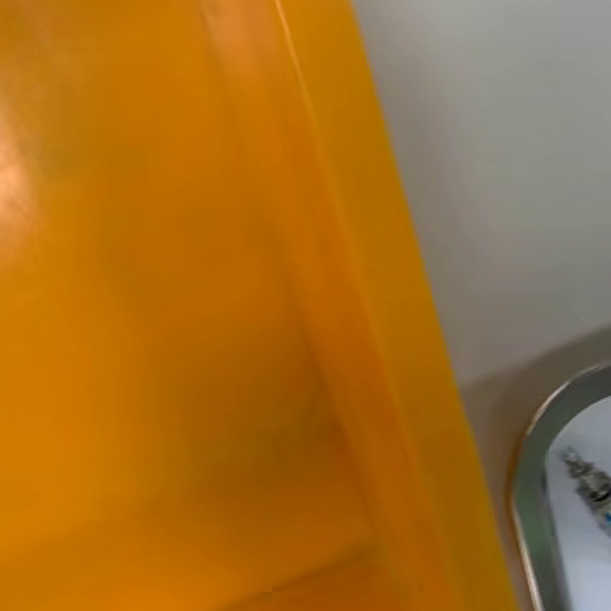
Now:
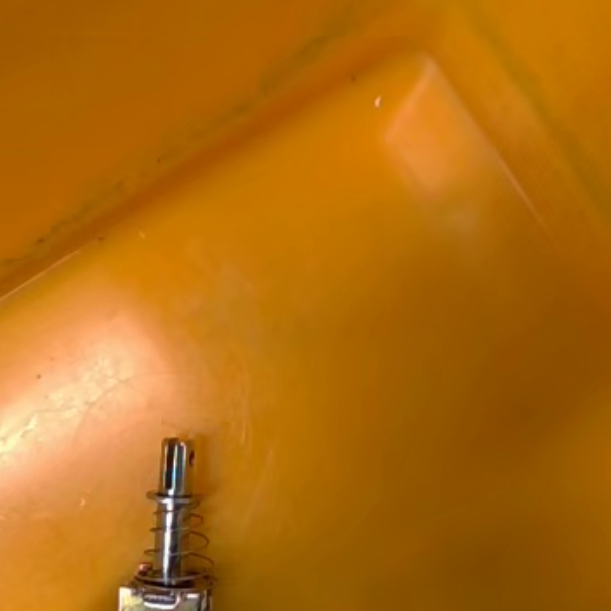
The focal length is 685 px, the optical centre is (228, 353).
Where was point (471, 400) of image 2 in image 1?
out of view
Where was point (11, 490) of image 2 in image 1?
out of view
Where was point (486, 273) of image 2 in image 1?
out of view
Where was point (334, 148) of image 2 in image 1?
out of view
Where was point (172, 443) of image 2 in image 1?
out of view
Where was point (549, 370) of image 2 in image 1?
out of view
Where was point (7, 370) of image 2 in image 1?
out of view
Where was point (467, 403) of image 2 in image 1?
out of view
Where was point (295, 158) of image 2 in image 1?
out of view
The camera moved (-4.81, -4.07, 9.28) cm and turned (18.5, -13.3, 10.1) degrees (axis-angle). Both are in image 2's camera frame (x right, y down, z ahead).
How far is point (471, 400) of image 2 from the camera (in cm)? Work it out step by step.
Same point in image 1: out of view, so can't triangulate
Estimated depth ~ 12.1 cm
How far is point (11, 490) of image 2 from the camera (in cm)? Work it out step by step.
Same point in image 1: out of view, so can't triangulate
Estimated depth ~ 12.5 cm
